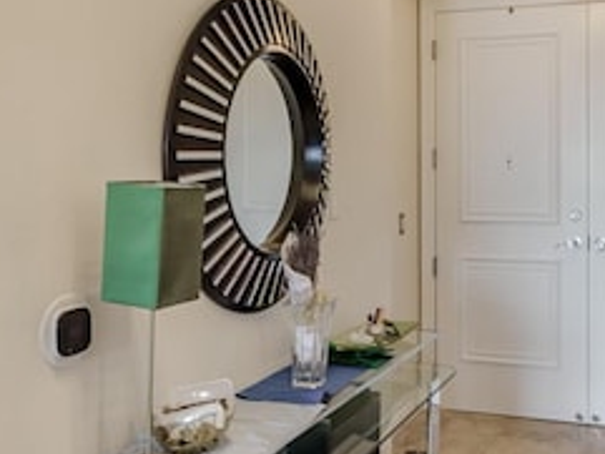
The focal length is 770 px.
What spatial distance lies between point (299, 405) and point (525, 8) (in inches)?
114

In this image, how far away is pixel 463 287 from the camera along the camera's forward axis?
448cm

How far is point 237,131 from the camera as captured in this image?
2.27 m

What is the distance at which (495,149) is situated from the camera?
4.30m

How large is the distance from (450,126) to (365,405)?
7.75 feet

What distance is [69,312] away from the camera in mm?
1717

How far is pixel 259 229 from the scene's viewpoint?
2.37m

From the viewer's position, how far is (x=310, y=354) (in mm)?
2267

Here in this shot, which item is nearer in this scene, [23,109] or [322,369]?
[23,109]

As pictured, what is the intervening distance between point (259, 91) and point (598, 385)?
282 cm

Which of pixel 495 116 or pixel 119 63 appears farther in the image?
pixel 495 116

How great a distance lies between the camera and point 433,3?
4359 millimetres

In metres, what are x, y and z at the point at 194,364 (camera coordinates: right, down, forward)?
(-0.26, 0.35, 2.11)

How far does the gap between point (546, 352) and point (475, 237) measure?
0.76m

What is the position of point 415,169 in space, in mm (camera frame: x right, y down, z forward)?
(678, -345, 4472)

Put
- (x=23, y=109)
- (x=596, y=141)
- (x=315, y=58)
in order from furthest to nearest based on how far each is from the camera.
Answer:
(x=596, y=141) → (x=315, y=58) → (x=23, y=109)

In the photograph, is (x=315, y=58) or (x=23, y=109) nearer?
(x=23, y=109)

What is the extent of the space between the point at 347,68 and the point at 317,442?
4.55 feet

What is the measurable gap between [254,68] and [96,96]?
2.21 feet

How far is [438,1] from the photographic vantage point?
4.35 metres

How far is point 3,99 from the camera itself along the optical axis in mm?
1554

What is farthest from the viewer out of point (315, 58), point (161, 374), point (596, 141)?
point (596, 141)

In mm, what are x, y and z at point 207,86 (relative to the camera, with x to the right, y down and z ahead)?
(-243, -379, 2085)
